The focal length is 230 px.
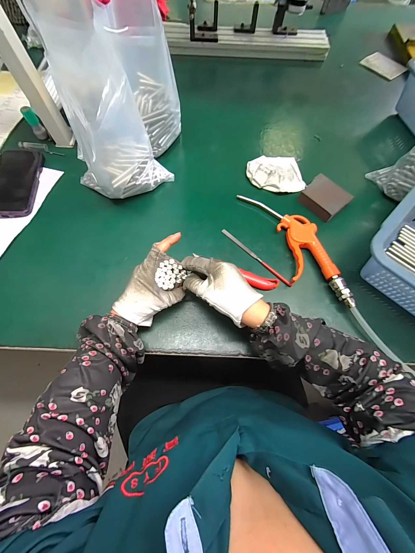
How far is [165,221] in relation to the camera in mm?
446

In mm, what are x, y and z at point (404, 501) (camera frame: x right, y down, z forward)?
(142, 162, 165)

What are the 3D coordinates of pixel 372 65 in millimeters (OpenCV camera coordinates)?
(502, -642, 696)

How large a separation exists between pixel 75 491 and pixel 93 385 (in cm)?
9.3

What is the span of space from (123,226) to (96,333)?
8.78 inches

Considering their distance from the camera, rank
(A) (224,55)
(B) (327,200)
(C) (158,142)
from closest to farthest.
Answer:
(B) (327,200) < (C) (158,142) < (A) (224,55)

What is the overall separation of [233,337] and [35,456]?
258mm

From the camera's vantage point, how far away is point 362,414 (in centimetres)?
24.5

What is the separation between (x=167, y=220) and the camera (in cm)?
44.7

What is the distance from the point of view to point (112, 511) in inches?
7.60

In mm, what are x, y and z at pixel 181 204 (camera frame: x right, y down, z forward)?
(-54, -148, 468)

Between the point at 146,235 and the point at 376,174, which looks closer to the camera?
the point at 146,235

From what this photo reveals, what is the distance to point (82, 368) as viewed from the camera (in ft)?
0.897

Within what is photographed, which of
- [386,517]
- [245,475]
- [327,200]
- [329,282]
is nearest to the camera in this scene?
[386,517]

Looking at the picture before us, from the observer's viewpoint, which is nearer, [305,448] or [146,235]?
[305,448]

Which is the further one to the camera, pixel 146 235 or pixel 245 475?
pixel 146 235

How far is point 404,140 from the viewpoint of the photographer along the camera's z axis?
1.851 feet

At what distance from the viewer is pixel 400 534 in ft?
0.433

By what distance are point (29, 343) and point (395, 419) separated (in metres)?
0.473

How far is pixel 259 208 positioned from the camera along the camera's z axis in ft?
1.493

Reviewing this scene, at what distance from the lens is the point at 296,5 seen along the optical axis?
0.644 meters

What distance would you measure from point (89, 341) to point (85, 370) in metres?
0.035

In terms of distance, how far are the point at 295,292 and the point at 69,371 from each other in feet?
1.143
